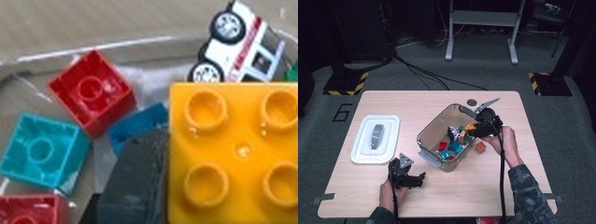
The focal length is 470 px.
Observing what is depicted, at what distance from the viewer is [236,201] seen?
9.0cm

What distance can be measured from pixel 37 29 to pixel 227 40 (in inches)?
4.97

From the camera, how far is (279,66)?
23.4 centimetres

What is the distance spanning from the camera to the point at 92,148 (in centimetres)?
25.5

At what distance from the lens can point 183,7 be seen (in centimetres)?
28.7

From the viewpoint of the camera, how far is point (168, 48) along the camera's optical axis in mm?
276

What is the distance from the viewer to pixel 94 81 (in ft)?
0.804

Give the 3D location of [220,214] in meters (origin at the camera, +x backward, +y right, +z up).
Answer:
(-0.089, 0.014, -0.020)

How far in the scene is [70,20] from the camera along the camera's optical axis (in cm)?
29.4

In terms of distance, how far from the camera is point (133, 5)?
292 mm

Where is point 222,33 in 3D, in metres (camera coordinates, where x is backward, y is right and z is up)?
(-0.224, 0.036, 0.037)

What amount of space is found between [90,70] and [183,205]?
0.171 metres

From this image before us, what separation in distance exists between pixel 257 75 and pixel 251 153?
13.8cm

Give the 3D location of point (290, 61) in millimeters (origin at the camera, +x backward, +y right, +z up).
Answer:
(-261, 80, 28)

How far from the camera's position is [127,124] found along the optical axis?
0.777 feet
